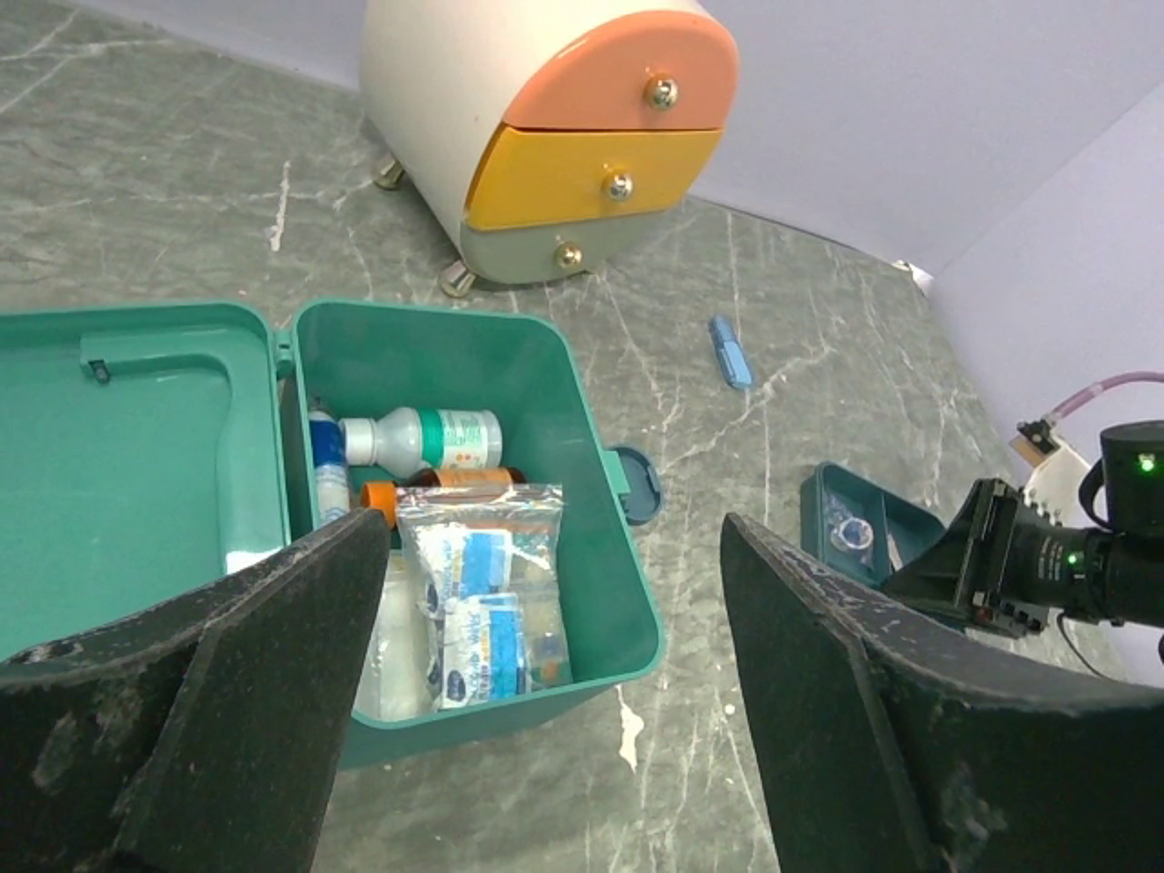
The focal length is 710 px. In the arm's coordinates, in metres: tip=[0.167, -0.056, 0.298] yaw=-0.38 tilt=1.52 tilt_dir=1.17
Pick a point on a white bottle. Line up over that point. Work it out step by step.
White bottle: at (410, 441)
Going straight down, the gripper lands at: (387, 724)
Error right in the image ≈ 0.001 m
Error up in the image ≈ 0.187 m
Image right, in the arm's axes = (cos(yaw), sin(yaw)) = (cos(-0.38), sin(-0.38)) = (0.929, -0.371)
Image up, in the arm's axes = (-sin(yaw), cos(yaw)) = (0.371, 0.929)
Move = error right × image right + error up × image up = 0.001 × (0.929, -0.371) + 0.187 × (0.371, 0.929) = (0.070, 0.173) m
Goal = tip + move = (0.167, -0.056) + (0.070, 0.173) = (0.237, 0.117) m
Length of the move = √(0.070² + 0.173²) = 0.187 m
Already lined up (within 0.02 m)? 0.187 ≥ 0.02, so no
